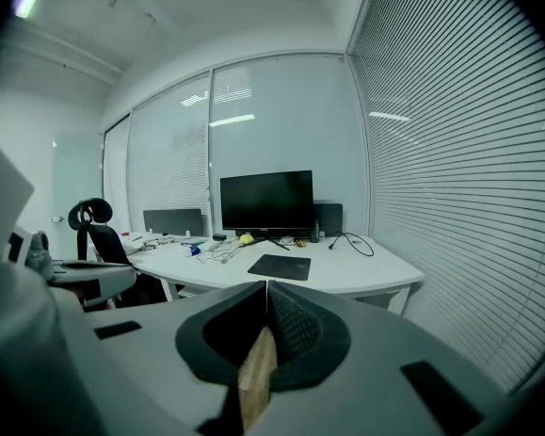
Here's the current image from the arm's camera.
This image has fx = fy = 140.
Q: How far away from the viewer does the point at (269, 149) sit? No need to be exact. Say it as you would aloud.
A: One hundred one centimetres.
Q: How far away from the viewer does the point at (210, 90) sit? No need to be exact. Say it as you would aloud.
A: Ninety-eight centimetres.
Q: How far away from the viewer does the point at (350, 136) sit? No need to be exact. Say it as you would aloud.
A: Ninety-two centimetres.
